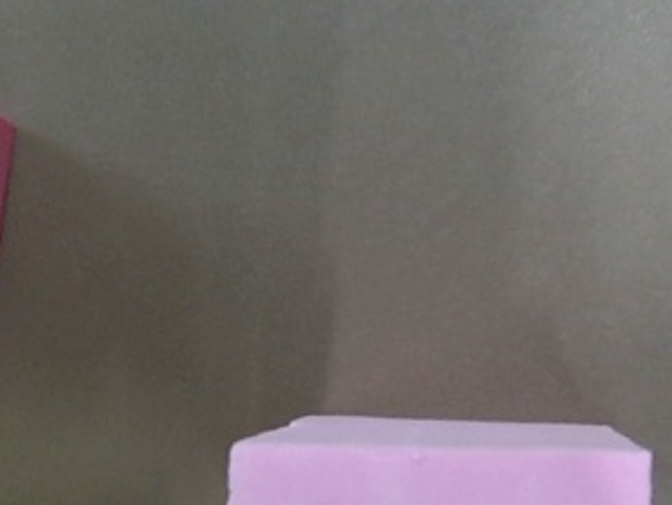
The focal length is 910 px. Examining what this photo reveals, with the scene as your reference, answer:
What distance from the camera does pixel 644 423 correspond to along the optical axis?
18.1 cm

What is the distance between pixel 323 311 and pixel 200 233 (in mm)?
31

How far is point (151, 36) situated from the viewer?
209mm

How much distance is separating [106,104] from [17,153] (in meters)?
0.022

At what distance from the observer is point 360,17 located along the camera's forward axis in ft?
0.663

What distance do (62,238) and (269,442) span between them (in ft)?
0.296

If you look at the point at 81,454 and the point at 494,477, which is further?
the point at 81,454

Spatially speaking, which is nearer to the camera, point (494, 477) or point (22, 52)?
point (494, 477)

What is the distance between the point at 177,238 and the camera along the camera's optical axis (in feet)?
0.665

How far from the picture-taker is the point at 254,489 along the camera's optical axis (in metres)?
0.135

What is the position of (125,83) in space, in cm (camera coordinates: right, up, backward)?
(-4.5, 3.7, -20.9)

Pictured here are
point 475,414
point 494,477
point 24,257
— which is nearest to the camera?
point 494,477

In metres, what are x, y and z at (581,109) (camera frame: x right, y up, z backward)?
(0.053, 0.031, -0.191)

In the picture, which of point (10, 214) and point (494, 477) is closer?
point (494, 477)

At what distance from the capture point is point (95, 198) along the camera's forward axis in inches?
8.14

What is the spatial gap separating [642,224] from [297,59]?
8.3cm

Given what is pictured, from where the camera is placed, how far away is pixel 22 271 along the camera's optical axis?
0.208 meters

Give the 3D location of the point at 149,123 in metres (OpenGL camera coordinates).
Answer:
(-0.040, 0.028, -0.207)

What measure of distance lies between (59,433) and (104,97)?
0.072 metres

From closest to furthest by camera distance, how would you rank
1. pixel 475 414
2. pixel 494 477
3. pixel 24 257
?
pixel 494 477 < pixel 475 414 < pixel 24 257

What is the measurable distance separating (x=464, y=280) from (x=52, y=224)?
0.089 m

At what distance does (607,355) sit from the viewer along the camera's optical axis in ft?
0.604

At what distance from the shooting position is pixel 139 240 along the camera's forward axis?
0.204 meters
